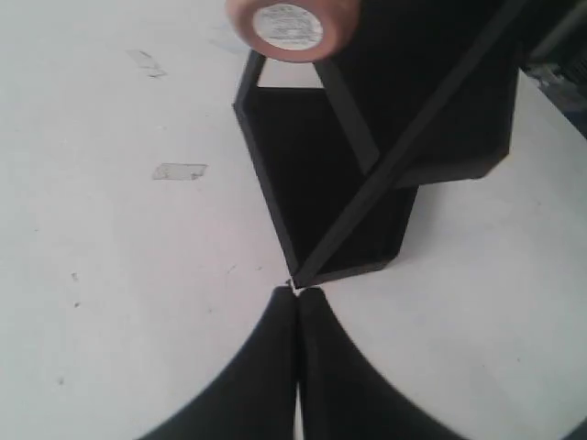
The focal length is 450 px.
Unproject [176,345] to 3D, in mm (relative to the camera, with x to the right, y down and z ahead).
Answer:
(-89, 111, 347)

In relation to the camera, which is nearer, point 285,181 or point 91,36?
point 285,181

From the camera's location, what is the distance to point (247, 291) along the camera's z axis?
393 millimetres

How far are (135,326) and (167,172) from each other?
0.157m

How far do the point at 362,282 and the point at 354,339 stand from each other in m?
0.060

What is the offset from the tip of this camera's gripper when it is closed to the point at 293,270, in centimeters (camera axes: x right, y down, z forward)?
(0.0, 3.3, 29.0)

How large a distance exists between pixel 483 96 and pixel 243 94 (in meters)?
0.246

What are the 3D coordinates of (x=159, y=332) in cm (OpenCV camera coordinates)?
(-10.2, 10.2, 34.8)

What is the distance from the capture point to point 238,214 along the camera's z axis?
0.439 meters

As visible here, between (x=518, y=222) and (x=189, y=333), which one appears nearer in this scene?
(x=189, y=333)

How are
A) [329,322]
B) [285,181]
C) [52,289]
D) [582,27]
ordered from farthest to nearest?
[582,27] → [285,181] → [52,289] → [329,322]

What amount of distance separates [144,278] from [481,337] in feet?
1.050

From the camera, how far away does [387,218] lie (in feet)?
1.527

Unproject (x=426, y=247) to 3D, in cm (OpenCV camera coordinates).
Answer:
(14.5, 5.3, 49.2)

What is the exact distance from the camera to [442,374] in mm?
404

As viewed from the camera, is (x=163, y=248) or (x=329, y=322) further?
(x=163, y=248)

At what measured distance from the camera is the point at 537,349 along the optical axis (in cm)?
45.6

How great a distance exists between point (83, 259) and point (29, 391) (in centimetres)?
10.2

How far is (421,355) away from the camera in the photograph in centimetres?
41.0

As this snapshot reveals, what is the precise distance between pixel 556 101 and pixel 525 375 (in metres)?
2.171

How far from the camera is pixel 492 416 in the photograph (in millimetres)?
395

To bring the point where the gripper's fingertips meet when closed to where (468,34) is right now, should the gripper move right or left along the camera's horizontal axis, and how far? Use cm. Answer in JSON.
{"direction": "right", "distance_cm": 8.3}

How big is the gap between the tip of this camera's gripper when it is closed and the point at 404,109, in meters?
0.193

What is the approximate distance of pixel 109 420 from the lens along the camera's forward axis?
0.304 meters

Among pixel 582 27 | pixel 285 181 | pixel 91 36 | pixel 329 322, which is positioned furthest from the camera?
pixel 582 27

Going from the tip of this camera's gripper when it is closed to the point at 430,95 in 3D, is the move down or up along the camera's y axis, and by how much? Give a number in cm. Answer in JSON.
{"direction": "up", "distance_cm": 8.8}

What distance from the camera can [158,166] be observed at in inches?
17.47
